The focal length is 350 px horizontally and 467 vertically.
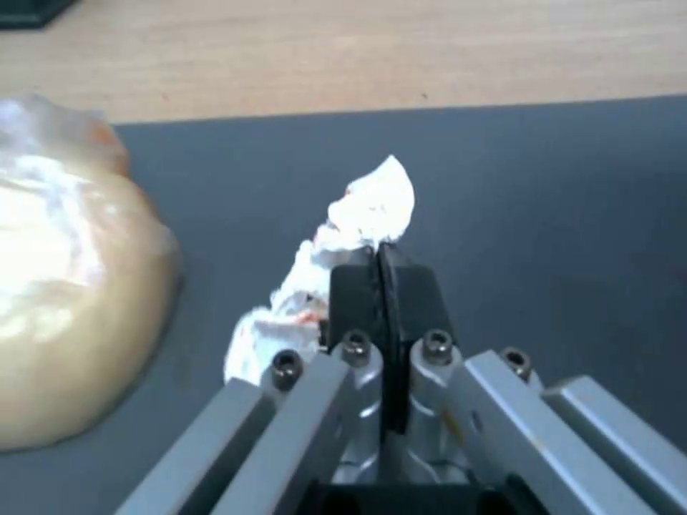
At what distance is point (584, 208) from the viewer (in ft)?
0.586

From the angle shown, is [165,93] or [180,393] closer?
[180,393]

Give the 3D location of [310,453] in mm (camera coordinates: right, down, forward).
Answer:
(-6, 28, 64)

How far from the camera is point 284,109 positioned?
0.234 metres

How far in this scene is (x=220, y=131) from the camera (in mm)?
211

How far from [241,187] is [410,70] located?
149mm

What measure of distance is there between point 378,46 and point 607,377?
0.765 ft

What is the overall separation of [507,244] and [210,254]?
13.8 cm

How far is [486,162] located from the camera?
197 millimetres

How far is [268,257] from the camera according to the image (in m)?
0.158

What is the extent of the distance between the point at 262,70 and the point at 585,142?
0.222m

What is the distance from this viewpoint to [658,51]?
288 mm

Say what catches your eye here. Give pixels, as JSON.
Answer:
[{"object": "crumpled tissue", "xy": [309, 277]}]

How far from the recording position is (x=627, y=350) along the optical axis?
13.5cm

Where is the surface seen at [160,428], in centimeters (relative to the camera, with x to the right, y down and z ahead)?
(-6.2, 4.4, 11.6)

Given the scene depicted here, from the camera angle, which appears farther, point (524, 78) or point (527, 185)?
point (524, 78)

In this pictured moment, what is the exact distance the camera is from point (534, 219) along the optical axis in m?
0.173

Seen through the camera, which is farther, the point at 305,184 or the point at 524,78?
the point at 524,78
